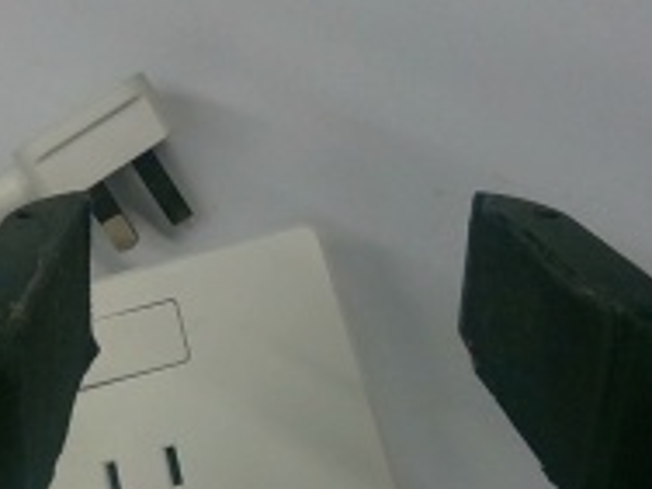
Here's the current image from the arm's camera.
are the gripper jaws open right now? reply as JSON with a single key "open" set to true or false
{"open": true}
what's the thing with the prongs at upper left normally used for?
connecting a device to mains power
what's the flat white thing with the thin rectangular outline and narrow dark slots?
It looks like a wall socket faceplate.
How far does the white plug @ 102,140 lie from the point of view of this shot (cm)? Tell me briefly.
15.8 cm.
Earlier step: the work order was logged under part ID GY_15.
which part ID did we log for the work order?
GY_15
